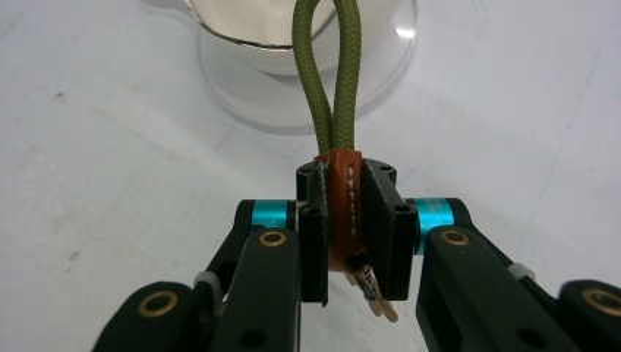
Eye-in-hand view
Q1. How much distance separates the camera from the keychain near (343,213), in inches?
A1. 4.0 inches from the camera.

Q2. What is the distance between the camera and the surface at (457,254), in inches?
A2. Approximately 2.5 inches.

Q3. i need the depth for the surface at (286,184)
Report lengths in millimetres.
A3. About 221 millimetres.

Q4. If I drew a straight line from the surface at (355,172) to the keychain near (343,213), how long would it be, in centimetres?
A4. Around 1.4 centimetres.

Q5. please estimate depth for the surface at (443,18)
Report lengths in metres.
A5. 0.234 metres from the camera.

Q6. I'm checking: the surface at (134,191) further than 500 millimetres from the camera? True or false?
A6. False.

